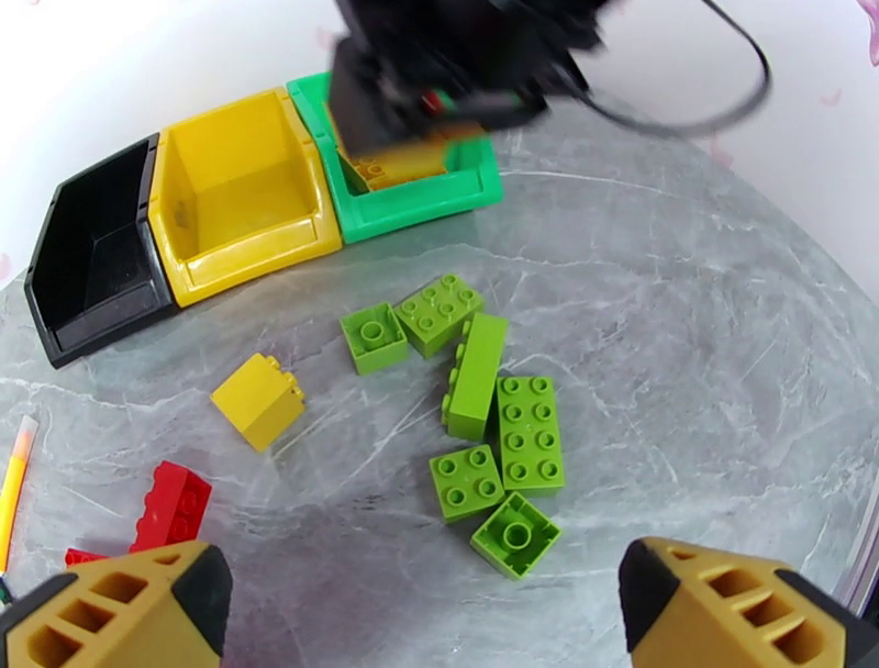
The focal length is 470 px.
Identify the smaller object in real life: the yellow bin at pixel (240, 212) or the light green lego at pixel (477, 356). the light green lego
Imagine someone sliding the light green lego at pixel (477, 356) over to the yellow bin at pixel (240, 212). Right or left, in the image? left
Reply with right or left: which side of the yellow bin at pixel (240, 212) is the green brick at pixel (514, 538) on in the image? right
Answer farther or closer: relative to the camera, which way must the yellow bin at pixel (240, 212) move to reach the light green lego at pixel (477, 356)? closer
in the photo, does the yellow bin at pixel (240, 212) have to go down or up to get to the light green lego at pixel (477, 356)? down
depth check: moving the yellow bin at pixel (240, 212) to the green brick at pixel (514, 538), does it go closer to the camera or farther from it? closer
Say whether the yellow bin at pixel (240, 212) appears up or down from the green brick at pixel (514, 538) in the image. up
